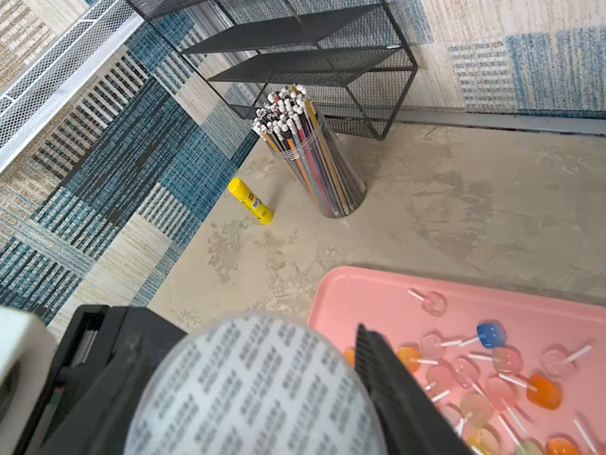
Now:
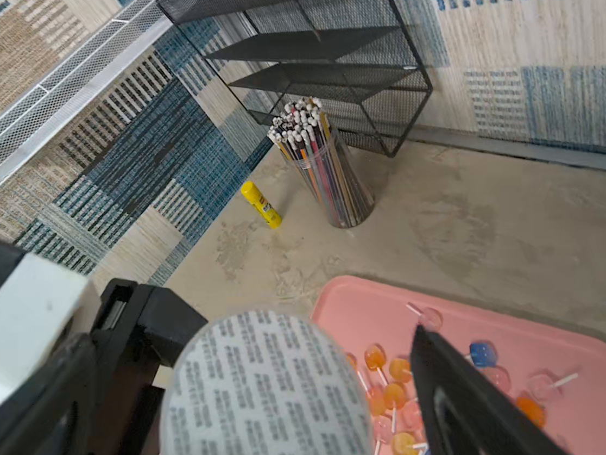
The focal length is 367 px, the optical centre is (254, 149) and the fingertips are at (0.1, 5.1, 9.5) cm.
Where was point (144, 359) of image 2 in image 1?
[121, 395]
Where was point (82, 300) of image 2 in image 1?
[26, 344]
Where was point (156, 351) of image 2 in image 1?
[135, 384]
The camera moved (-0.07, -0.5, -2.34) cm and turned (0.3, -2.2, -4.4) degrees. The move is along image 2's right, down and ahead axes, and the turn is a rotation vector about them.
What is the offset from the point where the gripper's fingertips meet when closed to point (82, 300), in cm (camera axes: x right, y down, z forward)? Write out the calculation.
Match in image 1: (26, 344)
Lens distortion: small
Corrected for the turn = (26, 344) rotated by (-0.3, 2.2, 4.4) degrees = (31, 325)
Shift in x = 31 - 82 = -51 px
Pixels from centre = 31 - 254 = -223 px
Depth = (focal length * move right - pixels from centre * move ahead) / shift = (367 * (-0.07) - (-223) * (-2.34)) / (-51) = (-25.69 - 521.82) / (-51) = -547.51 / (-51) = 10.7 cm
Right of the camera ≈ -5.0 cm
Down from the camera ≈ 4.1 cm
Offset = (right, down, depth) - fingertips = (-5.0, 4.1, 10.7) - (0.1, 5.1, 9.5) = (-5.1, -1.0, 1.2) cm
If I closed now, would that point be between the fingertips? no
